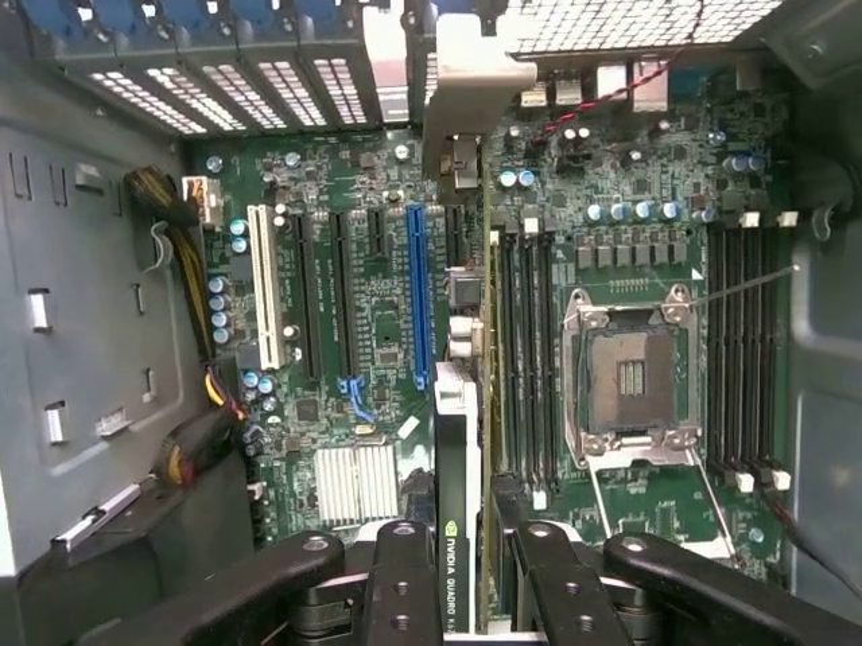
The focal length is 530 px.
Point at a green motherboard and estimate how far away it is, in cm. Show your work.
Pixel: (624, 209)
Endpoints: (214, 323), (785, 323)
Span in the image = 785 - 214 = 571 px
Physical span ≈ 31.7 cm
Depth = focal length * physical span / span in the image = 530 * 31.7 / 571 = 29.4 cm
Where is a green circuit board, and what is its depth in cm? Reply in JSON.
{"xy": [352, 174], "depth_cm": 28.6}
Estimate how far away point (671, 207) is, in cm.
28.3
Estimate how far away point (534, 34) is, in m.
0.226
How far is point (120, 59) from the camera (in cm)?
17.7
